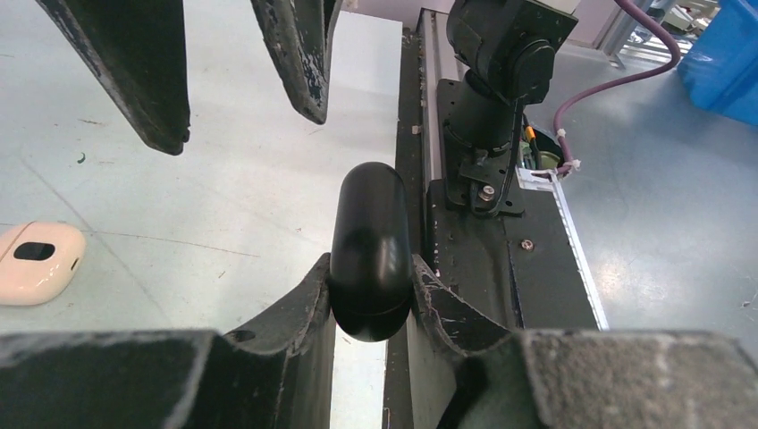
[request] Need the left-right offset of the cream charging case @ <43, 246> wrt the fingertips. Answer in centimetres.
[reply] left 19.7 centimetres
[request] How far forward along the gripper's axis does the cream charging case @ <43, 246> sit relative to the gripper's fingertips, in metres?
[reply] 0.048 metres
